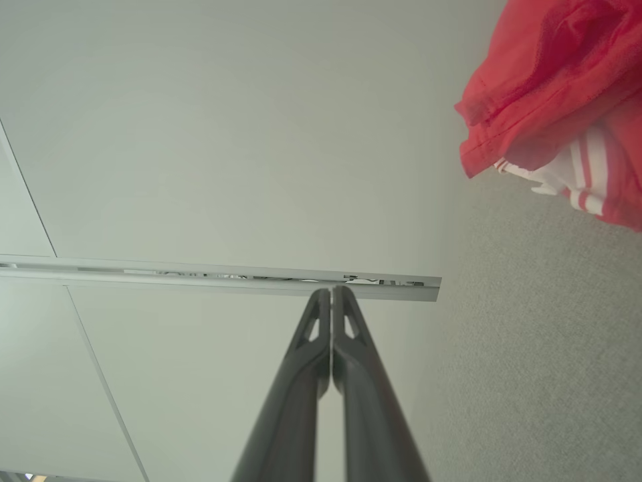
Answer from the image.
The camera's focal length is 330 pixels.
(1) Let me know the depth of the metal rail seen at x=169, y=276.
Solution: Around 83.3 centimeters.
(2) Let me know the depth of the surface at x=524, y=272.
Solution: Around 26.0 centimeters.
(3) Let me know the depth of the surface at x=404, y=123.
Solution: Around 64.4 centimeters.
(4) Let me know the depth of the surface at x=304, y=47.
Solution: Around 59.8 centimeters.
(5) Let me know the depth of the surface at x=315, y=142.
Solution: Around 67.5 centimeters.
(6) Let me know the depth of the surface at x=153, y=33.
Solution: Around 60.2 centimeters.
